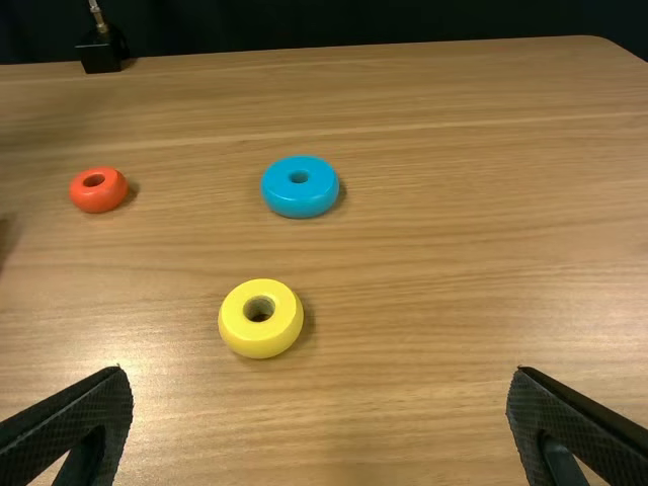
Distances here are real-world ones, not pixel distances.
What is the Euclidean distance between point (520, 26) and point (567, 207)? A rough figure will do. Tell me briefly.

Looks like 45 cm.

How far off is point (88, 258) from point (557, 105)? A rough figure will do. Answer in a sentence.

They're about 48 cm apart.

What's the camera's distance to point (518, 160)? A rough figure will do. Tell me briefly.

Roughly 36 cm.

